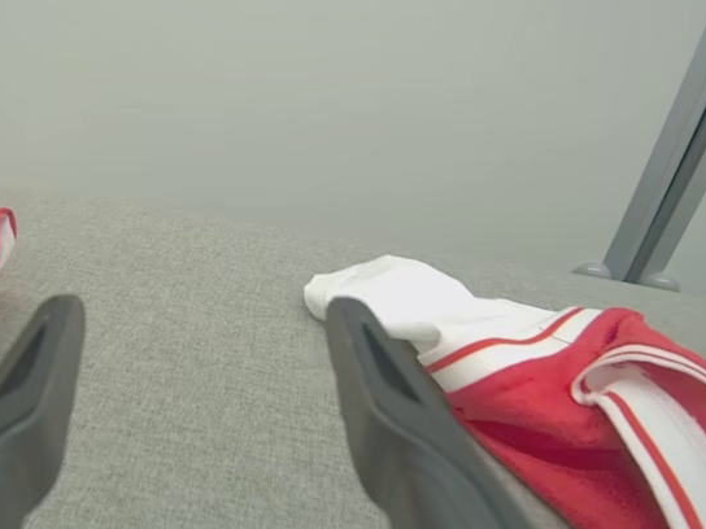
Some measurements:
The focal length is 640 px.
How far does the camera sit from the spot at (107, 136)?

69.0 cm

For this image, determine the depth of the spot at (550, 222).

71.1 cm

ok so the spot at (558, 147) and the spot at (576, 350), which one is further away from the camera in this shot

The spot at (558, 147)

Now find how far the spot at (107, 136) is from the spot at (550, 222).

48.9 cm

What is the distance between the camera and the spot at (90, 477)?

20.7 cm

